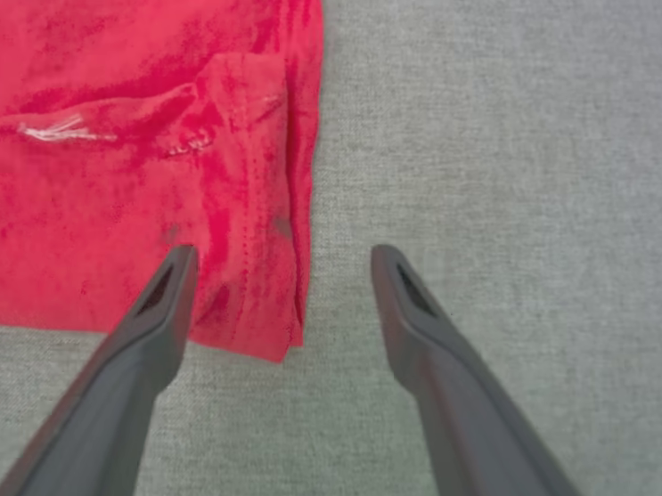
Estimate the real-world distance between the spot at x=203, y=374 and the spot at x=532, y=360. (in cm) That's roughly 10.6 centimeters.
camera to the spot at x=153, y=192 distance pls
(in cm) I'd estimate 13.4 centimeters.
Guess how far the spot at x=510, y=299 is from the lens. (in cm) The depth is 15.1 centimeters.
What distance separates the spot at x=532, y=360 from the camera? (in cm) Its depth is about 15.0 centimeters.
